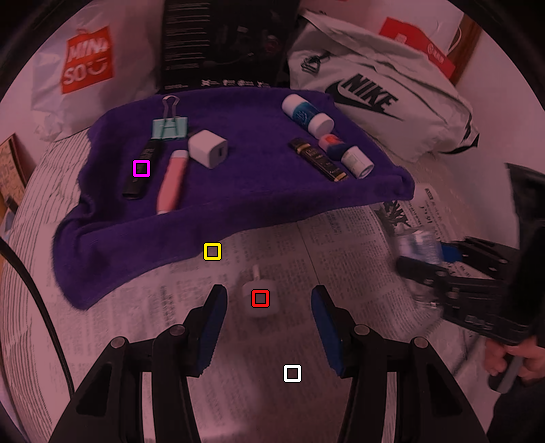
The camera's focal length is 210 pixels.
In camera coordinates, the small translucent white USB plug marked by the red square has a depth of 0.134 metres.
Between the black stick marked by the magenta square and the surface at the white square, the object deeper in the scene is the black stick marked by the magenta square.
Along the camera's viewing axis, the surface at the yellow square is 0.159 metres out.
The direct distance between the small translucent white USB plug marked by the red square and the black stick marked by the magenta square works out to 0.161 metres.
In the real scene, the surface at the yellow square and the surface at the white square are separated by 0.111 metres, point to point.
